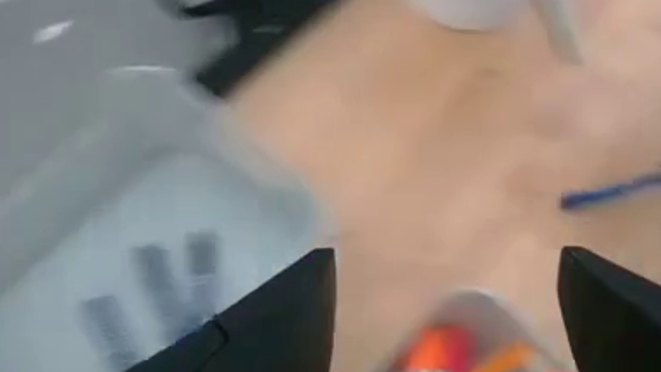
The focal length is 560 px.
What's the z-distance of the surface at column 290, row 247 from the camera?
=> 13.5 inches
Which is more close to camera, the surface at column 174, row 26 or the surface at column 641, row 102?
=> The surface at column 641, row 102
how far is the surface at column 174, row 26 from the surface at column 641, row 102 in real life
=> 50.4 inches
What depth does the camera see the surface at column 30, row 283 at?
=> 13.2 inches
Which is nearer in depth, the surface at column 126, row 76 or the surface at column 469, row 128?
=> The surface at column 126, row 76
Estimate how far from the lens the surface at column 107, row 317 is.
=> 13.0 inches
